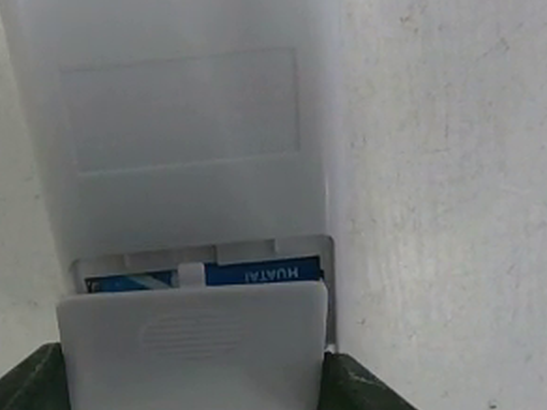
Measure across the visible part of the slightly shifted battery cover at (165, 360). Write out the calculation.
Real size ≈ 4.9 cm
Opposite edges: (67, 366), (323, 352)
Size in the image = sqrt((323 - 67)^2 + (366 - 352)^2) = 256 px
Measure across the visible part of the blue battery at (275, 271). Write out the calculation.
Real size ≈ 2.1 cm
Opposite edges: (204, 276), (318, 268)
Size in the image = sqrt((318 - 204)^2 + (276 - 268)^2) = 114 px
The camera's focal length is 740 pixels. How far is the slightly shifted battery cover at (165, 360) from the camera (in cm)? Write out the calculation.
Depth = focal length * real size / size in the image = 740 * 4.9 / 256 = 14.2 cm
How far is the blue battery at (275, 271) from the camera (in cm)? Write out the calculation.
Depth = focal length * real size / size in the image = 740 * 2.1 / 114 = 13.6 cm
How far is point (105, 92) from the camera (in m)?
0.118
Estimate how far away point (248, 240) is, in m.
0.134
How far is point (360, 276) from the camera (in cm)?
15.8
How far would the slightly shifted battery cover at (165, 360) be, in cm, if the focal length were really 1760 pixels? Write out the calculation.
Depth = focal length * real size / size in the image = 1760 * 4.9 / 256 = 33.7 cm
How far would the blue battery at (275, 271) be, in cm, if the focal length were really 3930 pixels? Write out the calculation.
Depth = focal length * real size / size in the image = 3930 * 2.1 / 114 = 72.4 cm
